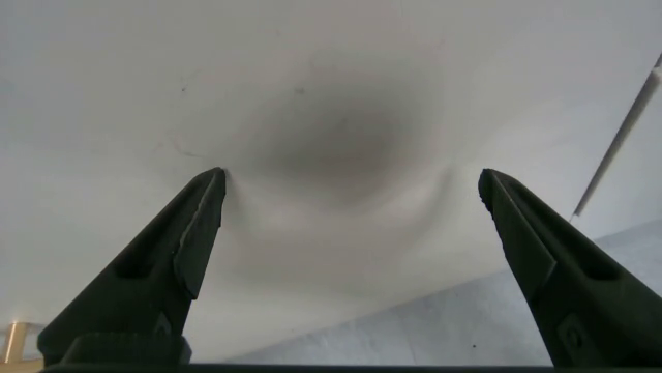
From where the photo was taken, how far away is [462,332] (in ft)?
2.045

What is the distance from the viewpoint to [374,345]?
2.263ft

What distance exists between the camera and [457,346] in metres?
0.620

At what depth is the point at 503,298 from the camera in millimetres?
609

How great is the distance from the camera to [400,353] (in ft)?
2.172

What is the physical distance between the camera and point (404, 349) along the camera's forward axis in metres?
0.661

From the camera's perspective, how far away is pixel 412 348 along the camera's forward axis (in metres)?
0.655

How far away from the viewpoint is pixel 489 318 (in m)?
0.611
